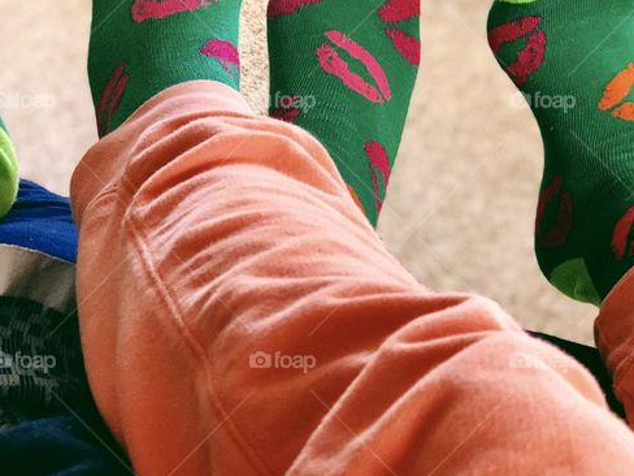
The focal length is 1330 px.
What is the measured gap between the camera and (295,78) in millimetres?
866

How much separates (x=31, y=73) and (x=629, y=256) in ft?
2.87

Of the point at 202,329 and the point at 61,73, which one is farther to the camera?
the point at 61,73

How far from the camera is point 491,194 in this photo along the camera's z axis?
141 centimetres

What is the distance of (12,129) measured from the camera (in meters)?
1.40

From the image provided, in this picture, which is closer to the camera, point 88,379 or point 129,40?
point 88,379

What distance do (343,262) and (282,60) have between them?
0.38 metres

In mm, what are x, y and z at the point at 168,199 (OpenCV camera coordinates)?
(-65, -17, 583)

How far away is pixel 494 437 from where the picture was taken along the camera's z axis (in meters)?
0.42

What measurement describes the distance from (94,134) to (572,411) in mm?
1039

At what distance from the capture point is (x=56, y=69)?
1.49 metres

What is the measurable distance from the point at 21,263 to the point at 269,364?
0.22 meters

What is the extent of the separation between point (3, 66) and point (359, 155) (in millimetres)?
769

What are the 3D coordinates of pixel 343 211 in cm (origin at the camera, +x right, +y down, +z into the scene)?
(1, -1, 60)

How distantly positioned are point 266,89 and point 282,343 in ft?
1.44

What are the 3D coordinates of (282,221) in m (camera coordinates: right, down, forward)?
(-0.01, -0.01, 0.55)

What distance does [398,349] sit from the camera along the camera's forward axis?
1.50ft

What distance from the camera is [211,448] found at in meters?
0.49

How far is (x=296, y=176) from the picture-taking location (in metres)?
0.61

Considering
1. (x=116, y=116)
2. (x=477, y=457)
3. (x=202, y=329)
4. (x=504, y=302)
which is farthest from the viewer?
(x=504, y=302)

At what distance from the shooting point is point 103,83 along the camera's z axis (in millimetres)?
795

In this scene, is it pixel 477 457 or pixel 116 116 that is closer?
pixel 477 457

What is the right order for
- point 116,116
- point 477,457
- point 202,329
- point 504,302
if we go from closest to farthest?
point 477,457, point 202,329, point 116,116, point 504,302
